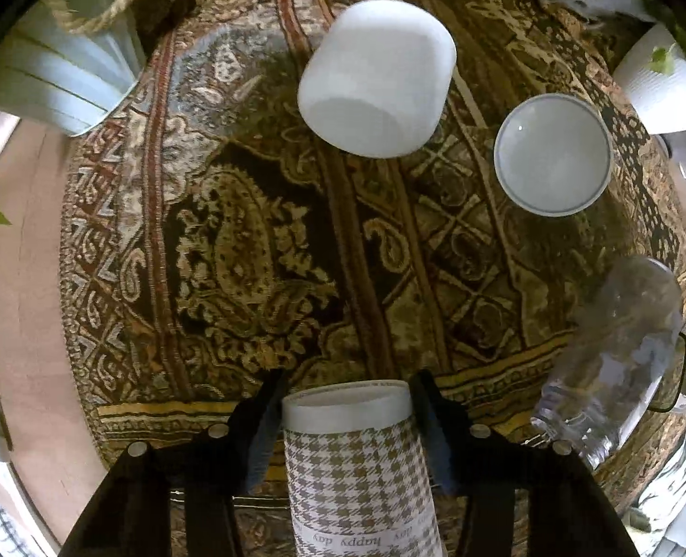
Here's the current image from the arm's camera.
Q1. distance from camera to the houndstooth paper cup @ [363, 482], in m?
A1. 0.076 m

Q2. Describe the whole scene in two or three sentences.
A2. A gripper with two dark fingers is at a houndstooth-patterned cup above a brown paisley cloth. Two white containers and a clear, transparent container also rest on the cloth. A light-coloured bucket with a rope handle is in the upper left corner, and part of a white pot is at the right edge.

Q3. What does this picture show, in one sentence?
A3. It shows a robotic gripper around a patterned cup, with white containers and a clear container nearby on an ornate paisley cloth.

Q4. Taking depth into account, what's the distance between the houndstooth paper cup @ [363, 482] and the spot at [191, 173], in m?
A4. 0.157 m

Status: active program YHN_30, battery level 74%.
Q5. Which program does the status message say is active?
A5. The active program is YHN_30.

